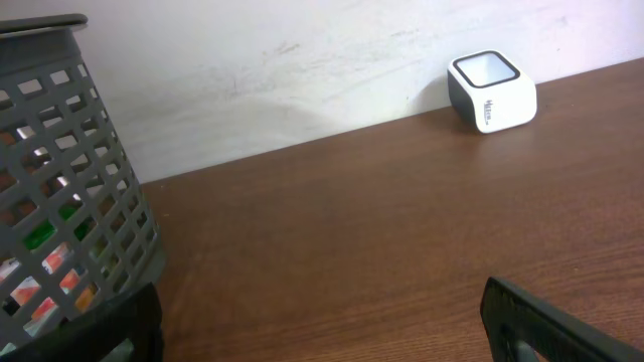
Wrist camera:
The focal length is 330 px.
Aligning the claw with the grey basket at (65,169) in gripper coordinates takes 21.8 cm left and 4.0 cm down.
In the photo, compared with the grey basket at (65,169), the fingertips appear lower.
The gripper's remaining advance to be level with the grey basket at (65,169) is 18.1 cm.
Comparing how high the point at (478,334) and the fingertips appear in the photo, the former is lower.
